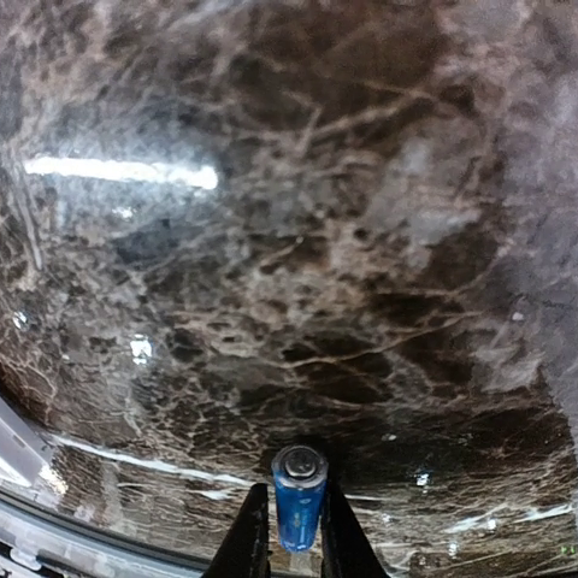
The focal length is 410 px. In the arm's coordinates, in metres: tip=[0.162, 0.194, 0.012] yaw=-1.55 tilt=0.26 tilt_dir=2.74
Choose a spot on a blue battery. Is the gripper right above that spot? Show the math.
Blue battery: pixel (300, 469)
Spot straight below the gripper: (294, 499)
Offset right in the image: about 0.002 m
Offset up in the image: about 0.026 m
Image right, in the arm's axes = (cos(yaw), sin(yaw)) = (cos(-1.55), sin(-1.55)) = (0.021, -1.000)
Image up, in the arm's axes = (-sin(yaw), cos(yaw)) = (1.000, 0.021)
Move = offset right * image right + offset up * image up = 0.002 * (0.021, -1.000) + 0.026 * (1.000, 0.021) = (0.026, -0.001) m
Target = tip + move = (0.162, 0.194) + (0.026, -0.001) = (0.188, 0.193) m
Distance to move = sqrt(0.026^2 + (-0.001)^2) = 0.026 m
Lined up (within 0.02 m)? 0.026 >= 0.02, so no
